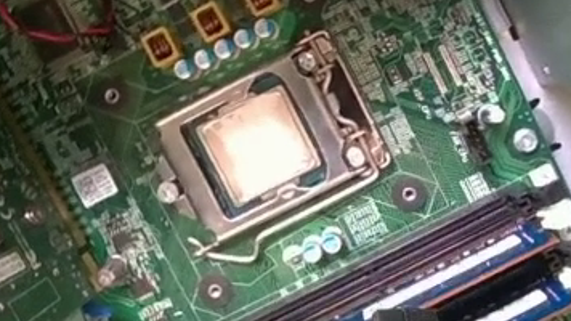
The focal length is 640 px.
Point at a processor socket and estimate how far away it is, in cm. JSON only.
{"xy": [281, 143], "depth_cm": 21.0}
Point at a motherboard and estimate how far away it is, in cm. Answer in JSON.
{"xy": [193, 90], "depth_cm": 21.3}
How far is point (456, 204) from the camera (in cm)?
21.8
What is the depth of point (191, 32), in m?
0.213
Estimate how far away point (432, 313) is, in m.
0.158
